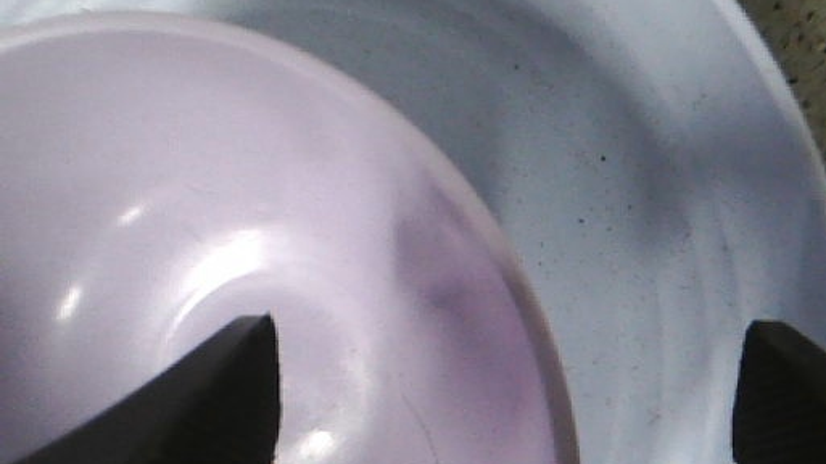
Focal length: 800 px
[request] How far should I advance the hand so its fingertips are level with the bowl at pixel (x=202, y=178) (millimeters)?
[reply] 46 millimeters
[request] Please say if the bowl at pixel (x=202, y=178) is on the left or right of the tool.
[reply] Left
